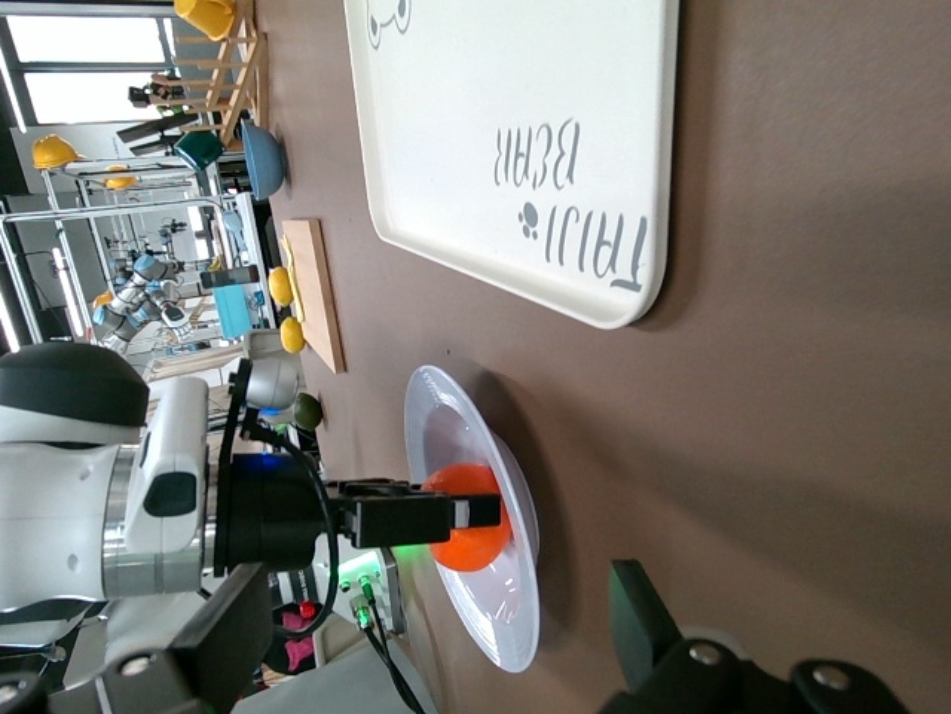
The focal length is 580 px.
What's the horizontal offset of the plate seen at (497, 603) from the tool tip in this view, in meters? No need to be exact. My estimate is 0.03 meters right.
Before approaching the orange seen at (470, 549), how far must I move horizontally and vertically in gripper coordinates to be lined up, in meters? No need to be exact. You'd move 0.01 meters right and 0.09 meters down.
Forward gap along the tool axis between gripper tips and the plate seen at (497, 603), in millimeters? Roughly 241 millimeters ahead of the tips.
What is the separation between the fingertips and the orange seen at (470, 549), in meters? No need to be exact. That's about 0.23 meters.
